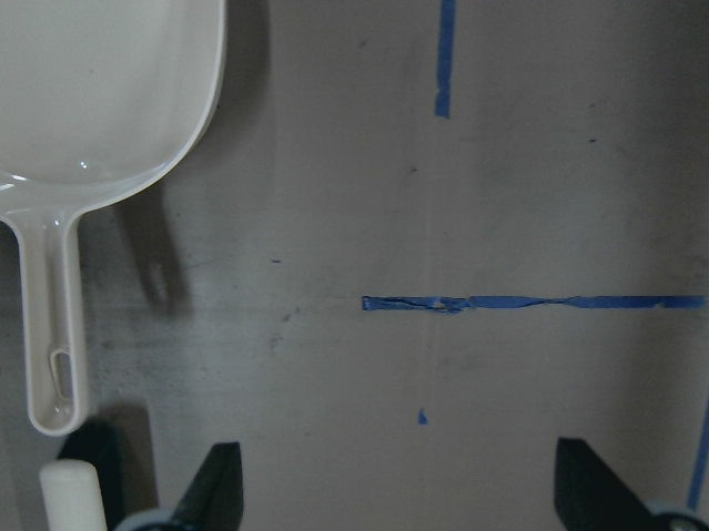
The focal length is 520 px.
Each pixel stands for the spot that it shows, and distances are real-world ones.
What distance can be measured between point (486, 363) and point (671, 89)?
233mm

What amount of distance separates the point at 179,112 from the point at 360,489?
1.050ft

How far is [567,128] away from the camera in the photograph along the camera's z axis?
1.174ft

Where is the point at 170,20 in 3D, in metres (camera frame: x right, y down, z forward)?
(-0.120, -0.160, 0.336)

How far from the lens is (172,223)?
1.205 feet

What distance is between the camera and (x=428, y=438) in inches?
16.26

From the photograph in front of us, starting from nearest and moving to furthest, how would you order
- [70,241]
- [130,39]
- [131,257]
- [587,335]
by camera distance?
1. [70,241]
2. [130,39]
3. [131,257]
4. [587,335]

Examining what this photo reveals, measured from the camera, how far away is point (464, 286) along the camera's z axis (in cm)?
38.5

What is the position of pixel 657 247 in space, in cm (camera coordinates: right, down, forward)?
(22.5, -1.3, 38.1)

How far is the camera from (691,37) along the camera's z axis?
0.344 m

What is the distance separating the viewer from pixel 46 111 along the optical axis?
0.346 metres

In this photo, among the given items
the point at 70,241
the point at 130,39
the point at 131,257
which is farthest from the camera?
the point at 131,257

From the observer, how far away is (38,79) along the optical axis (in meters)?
0.341

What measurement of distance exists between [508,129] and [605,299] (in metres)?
0.150

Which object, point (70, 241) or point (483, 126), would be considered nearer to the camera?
point (70, 241)

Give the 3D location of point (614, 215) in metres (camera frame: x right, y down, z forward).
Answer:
(0.189, -0.036, 0.374)

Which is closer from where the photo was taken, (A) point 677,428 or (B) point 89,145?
(B) point 89,145

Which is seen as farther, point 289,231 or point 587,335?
point 587,335

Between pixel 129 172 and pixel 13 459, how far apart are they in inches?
9.93

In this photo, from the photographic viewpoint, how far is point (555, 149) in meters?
0.361

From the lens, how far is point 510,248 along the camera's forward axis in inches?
14.92

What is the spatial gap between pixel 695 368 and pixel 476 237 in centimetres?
21.1

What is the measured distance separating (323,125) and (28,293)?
0.686ft
